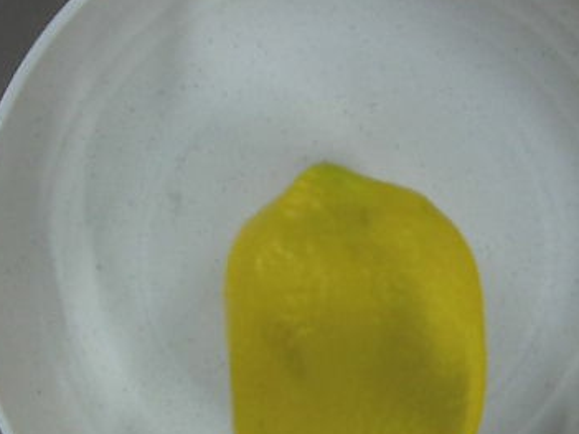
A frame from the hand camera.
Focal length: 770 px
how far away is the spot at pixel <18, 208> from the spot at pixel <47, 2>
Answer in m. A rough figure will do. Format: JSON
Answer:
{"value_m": 0.06}
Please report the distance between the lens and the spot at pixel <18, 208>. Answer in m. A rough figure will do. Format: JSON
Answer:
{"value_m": 0.20}
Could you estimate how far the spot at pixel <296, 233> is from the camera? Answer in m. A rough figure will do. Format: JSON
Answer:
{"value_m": 0.16}
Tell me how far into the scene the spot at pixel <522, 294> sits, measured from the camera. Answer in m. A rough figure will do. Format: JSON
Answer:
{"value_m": 0.22}
